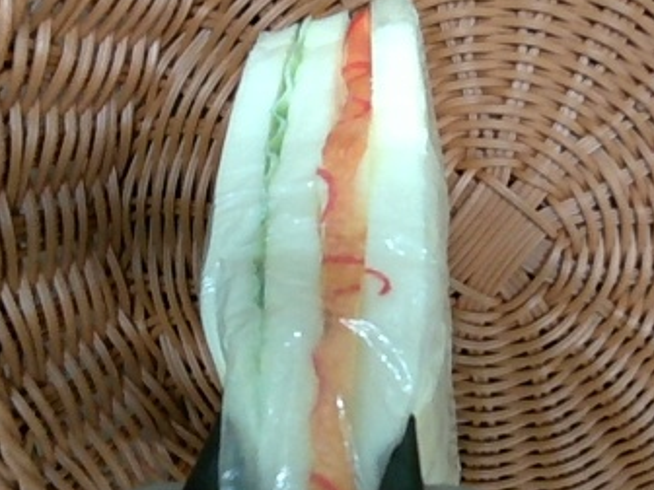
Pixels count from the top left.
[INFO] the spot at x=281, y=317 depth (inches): 6
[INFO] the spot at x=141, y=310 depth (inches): 9
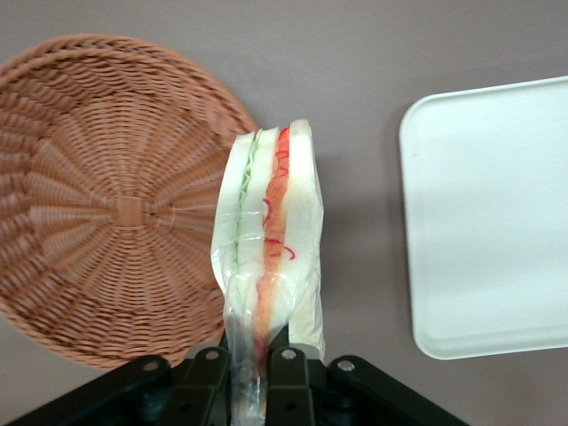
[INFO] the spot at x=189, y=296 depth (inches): 14
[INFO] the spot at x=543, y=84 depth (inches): 12
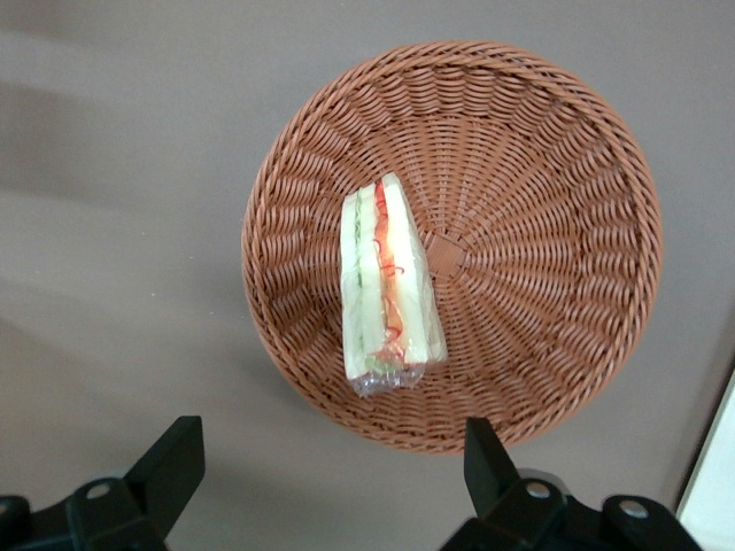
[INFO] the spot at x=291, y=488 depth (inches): 16
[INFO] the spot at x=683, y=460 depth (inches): 15
